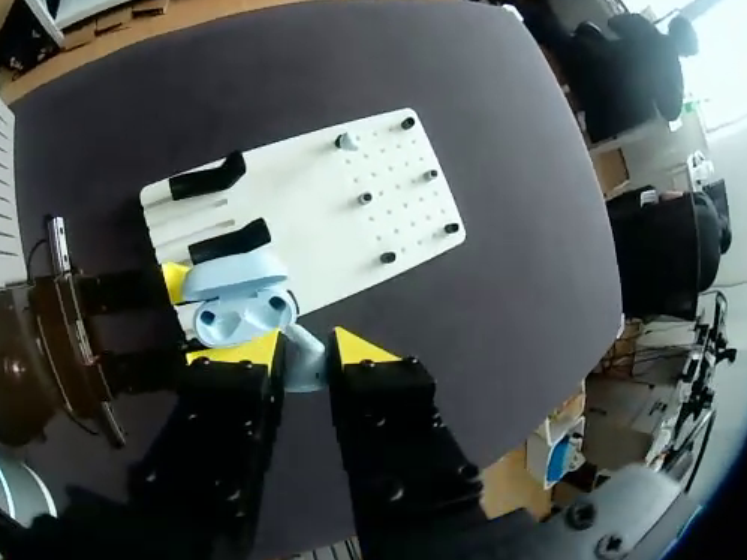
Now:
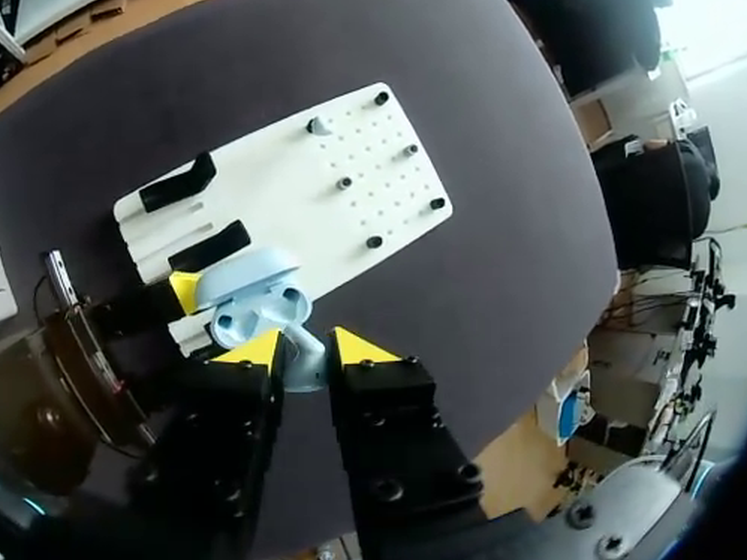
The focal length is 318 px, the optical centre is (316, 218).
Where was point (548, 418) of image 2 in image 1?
[537, 461]
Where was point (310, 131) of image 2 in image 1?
[338, 145]
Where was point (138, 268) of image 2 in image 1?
[156, 253]
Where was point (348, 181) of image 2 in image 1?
[368, 197]
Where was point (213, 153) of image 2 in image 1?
[244, 153]
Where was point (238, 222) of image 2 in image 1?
[261, 220]
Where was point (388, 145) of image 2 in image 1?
[410, 168]
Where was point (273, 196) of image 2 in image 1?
[295, 202]
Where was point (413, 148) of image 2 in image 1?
[433, 173]
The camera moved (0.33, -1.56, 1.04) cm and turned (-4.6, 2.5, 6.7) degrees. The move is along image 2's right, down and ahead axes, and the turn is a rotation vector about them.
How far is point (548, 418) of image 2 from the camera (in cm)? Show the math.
Same point in image 1: (537, 461)
Lens distortion: too large to triangulate
Depth by eye ≈ 102.0 cm
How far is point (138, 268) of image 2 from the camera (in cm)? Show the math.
Same point in image 1: (156, 253)
Lens distortion: too large to triangulate
Depth by eye ≈ 24.3 cm
